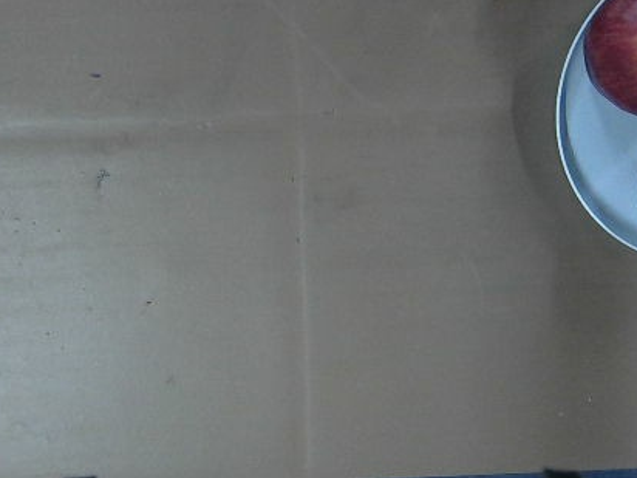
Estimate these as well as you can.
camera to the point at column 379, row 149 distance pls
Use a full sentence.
Looking through the camera, the point at column 379, row 149 is about 43.6 cm away.
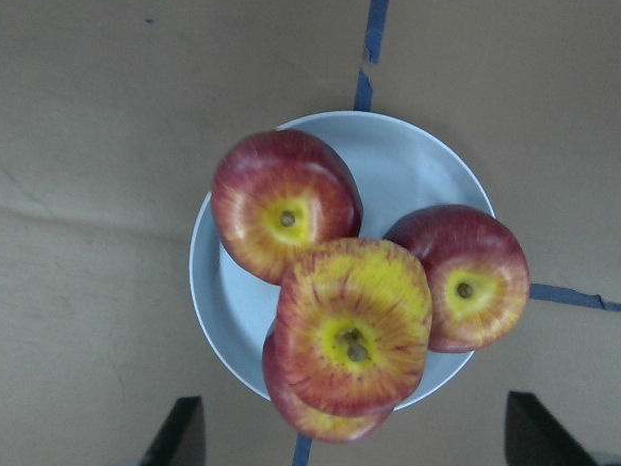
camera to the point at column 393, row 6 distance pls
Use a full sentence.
Looking through the camera, the point at column 393, row 6 is about 27.8 cm away.
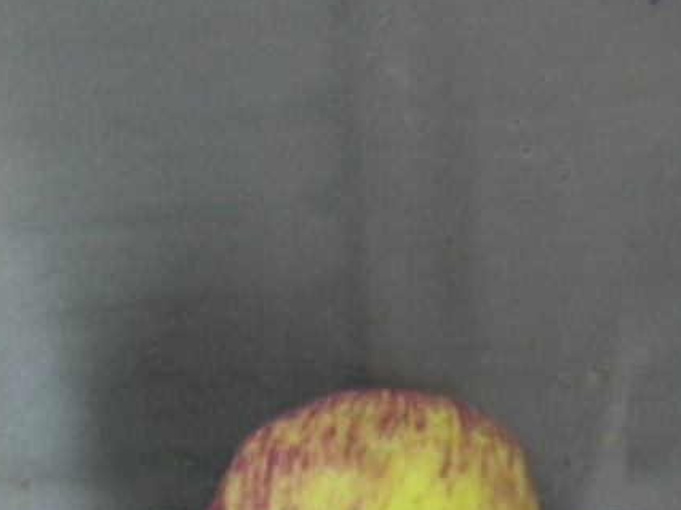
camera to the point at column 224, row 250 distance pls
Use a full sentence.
Looking through the camera, the point at column 224, row 250 is about 16.3 cm away.
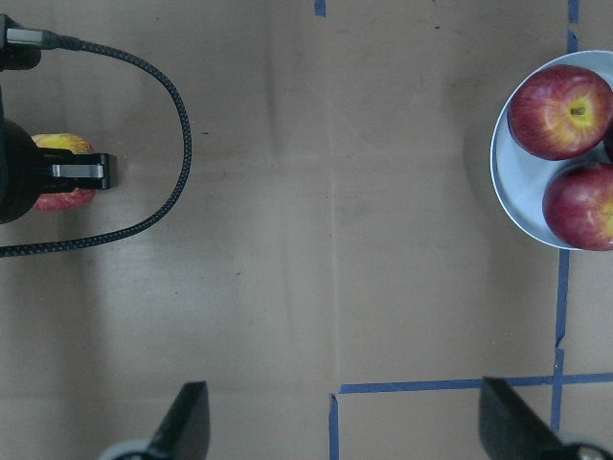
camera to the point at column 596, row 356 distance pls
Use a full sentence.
Looking through the camera, the point at column 596, row 356 is about 45.7 cm away.
